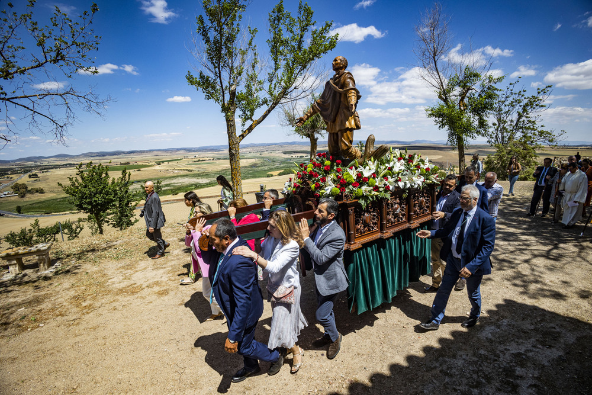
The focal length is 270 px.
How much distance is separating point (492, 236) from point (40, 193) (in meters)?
70.0

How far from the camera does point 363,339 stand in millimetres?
4086

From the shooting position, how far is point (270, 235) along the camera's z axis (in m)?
3.50

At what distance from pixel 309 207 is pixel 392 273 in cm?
179

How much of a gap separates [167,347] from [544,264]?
7.70m

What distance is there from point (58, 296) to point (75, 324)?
1.73 meters

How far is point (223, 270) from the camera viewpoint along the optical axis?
9.56 ft

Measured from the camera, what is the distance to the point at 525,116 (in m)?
21.6

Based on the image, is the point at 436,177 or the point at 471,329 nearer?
the point at 471,329

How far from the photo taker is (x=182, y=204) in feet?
87.0

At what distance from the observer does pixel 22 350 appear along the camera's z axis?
4445mm

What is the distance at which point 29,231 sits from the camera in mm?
12727

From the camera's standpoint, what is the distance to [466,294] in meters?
5.10

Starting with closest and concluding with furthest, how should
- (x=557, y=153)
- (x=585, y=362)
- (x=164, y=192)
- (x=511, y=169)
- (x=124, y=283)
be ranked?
(x=585, y=362) < (x=124, y=283) < (x=511, y=169) < (x=164, y=192) < (x=557, y=153)

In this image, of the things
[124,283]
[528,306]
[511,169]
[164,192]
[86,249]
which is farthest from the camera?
[164,192]

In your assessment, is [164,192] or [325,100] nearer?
[325,100]

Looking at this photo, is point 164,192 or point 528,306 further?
point 164,192

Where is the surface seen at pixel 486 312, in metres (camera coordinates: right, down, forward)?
(3.11, 1.88, 4.48)

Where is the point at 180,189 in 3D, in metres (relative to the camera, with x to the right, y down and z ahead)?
(-18.19, -1.22, 43.34)

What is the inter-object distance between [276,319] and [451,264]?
2.59 m

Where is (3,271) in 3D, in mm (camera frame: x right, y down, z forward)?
(-8559, 2168, 8039)

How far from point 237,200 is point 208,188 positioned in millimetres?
36837

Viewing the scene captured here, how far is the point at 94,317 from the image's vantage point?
208 inches
